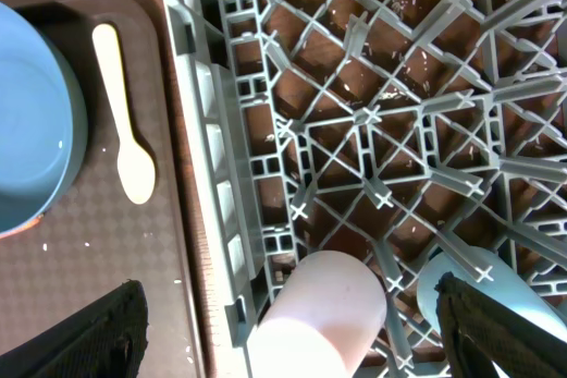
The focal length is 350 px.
how far away is the spoon handle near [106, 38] from the camera in this shot
Answer in inches.
Answer:
around 12.2 inches
I want to know how far the pale blue-white bowl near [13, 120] is from the camera. Answer in inches.
Answer:
around 13.1 inches
What's the approach distance from the fingertips to the yellow spoon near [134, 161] in inches?
Answer:
around 8.9 inches
I need to point straight at the spoon handle. How much left/right, how much up/down in inches?
Answer:
left by 6.3 inches; up by 2.2 inches
In order to align with the pale blue-white bowl, should the arm translate left or right?
Answer:
left
how far sideways is the yellow spoon from the tool tip
Answer in inches.
Answer:
left by 5.5 inches
